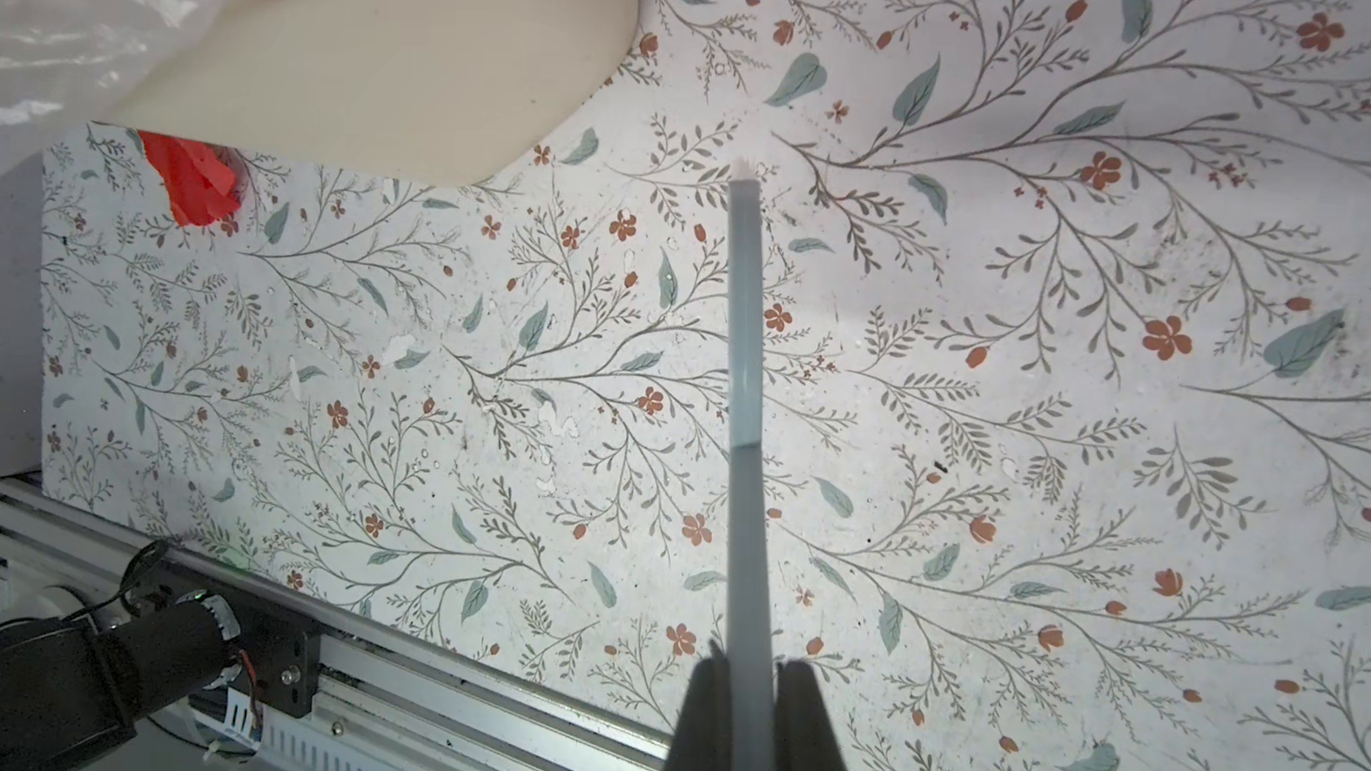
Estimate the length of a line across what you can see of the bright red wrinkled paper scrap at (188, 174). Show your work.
True span: about 4.9 cm
Edge pixels: (164, 185), (225, 158)
Span in the image = sqrt((225 - 164)^2 + (185 - 158)^2) = 67 px
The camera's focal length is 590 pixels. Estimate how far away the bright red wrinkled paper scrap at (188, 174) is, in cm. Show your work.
Depth = focal length * true span / span in the image = 590 * 4.9 / 67 = 43.1 cm
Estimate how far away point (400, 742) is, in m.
0.415
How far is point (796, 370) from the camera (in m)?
0.313
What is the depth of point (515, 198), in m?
0.360
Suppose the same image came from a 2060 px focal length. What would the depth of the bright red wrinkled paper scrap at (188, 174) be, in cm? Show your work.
Depth = focal length * true span / span in the image = 2060 * 4.9 / 67 = 150.7 cm
